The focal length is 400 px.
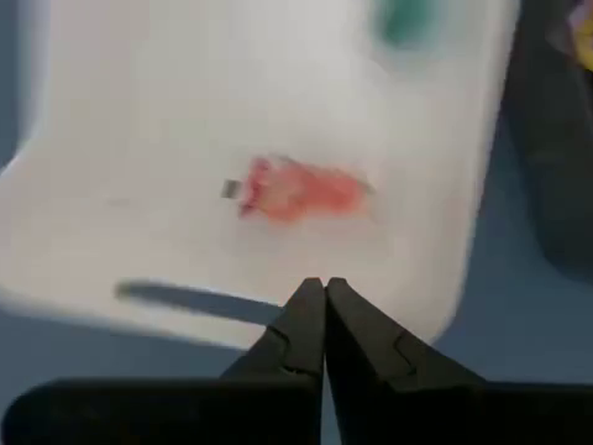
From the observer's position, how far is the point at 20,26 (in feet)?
0.660

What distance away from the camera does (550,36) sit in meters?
0.170

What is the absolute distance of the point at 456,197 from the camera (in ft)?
0.567

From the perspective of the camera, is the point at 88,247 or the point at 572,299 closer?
the point at 572,299

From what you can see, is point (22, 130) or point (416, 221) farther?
point (22, 130)

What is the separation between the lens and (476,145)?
17.3 cm

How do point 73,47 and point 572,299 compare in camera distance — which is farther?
point 73,47

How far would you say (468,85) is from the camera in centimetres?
17.5

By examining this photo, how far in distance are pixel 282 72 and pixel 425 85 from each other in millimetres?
64

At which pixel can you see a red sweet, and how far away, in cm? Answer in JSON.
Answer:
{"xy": [294, 189], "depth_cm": 17.9}

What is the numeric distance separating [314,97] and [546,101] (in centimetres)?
9.7

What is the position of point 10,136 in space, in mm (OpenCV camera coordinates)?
(-143, -43, 198)

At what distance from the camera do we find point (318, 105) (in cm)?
18.0

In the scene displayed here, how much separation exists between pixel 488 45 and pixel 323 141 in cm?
8.3

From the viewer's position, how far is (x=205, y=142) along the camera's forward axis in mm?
185

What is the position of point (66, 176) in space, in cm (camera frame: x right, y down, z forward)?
(-11.1, -2.2, 19.2)

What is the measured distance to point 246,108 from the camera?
0.184m

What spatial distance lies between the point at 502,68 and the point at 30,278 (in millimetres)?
237
